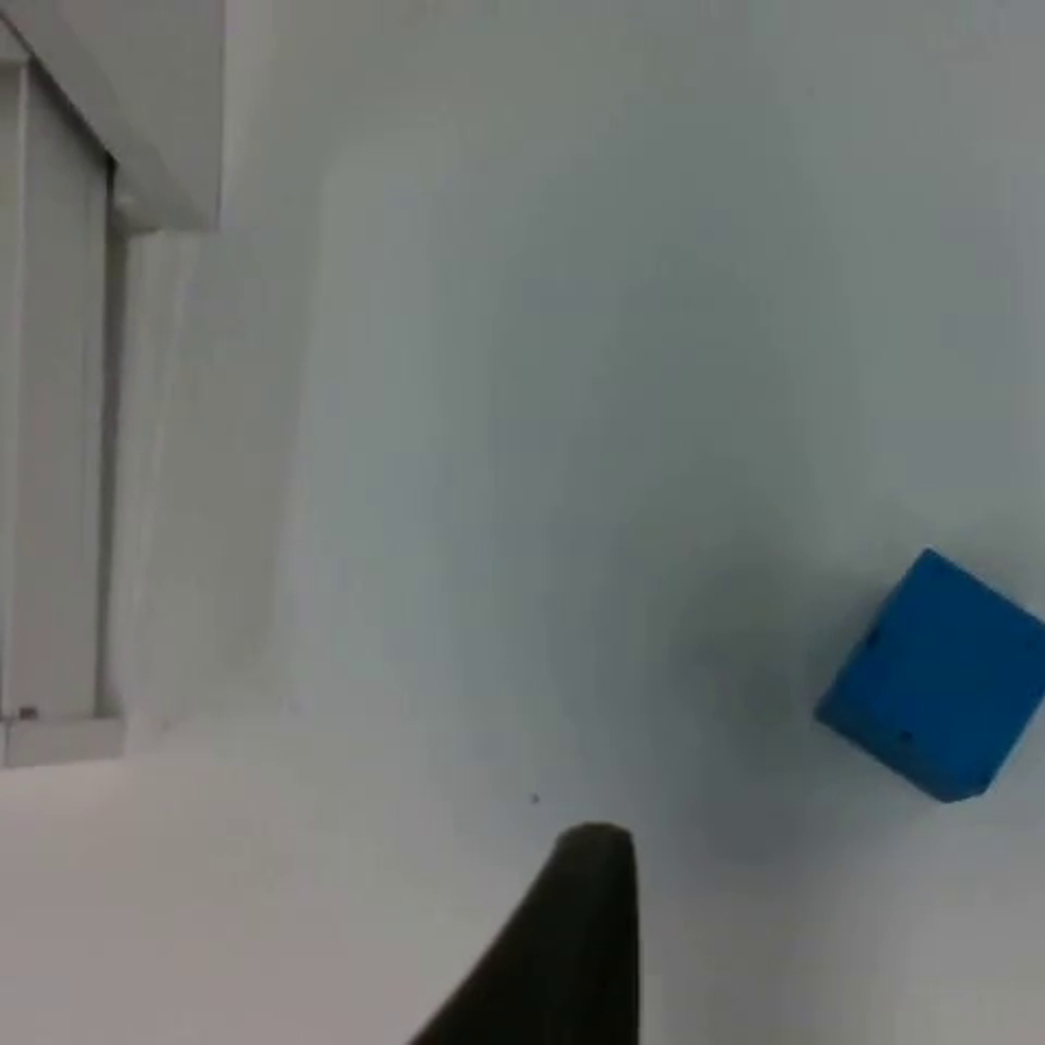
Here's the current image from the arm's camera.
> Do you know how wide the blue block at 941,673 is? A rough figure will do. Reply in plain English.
I'd say 5 cm.
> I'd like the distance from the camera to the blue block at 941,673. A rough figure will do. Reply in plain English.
Depth: 35 cm.
